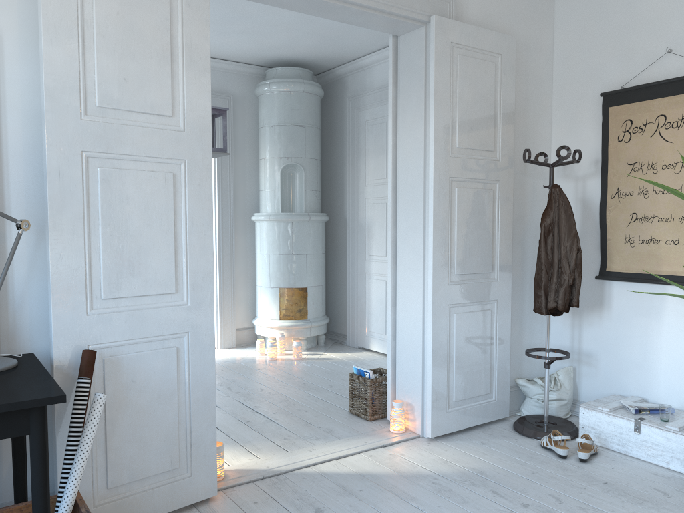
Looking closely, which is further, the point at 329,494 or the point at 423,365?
the point at 423,365

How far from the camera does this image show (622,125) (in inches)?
137

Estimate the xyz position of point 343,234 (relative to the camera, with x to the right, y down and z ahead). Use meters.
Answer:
(0.02, -0.34, 6.14)

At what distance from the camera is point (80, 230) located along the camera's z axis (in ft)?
7.12

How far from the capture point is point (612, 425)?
3205mm

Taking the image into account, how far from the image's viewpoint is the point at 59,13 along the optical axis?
2.08 m

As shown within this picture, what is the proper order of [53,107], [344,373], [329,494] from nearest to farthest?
[53,107], [329,494], [344,373]

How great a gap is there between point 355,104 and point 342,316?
2.16 m

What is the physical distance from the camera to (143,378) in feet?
7.77

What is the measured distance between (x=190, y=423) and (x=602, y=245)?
263cm

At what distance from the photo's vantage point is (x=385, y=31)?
3.34 meters

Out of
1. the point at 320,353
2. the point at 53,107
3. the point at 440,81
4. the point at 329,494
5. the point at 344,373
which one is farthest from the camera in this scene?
the point at 320,353

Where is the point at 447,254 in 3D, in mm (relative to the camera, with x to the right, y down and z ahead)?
(592, -71, 3332)

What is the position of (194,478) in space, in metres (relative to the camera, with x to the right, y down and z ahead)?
(-0.64, 0.91, 2.54)

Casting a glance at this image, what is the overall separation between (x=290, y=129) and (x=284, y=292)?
156 centimetres

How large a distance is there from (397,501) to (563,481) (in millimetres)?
833

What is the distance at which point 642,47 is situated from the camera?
3408 mm

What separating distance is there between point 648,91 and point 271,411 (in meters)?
2.98

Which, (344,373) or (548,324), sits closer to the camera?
(548,324)

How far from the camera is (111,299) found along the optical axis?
2.27 meters

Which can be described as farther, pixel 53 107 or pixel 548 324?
pixel 548 324

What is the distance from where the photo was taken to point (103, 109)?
7.26ft

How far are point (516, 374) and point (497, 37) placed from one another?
2094 mm
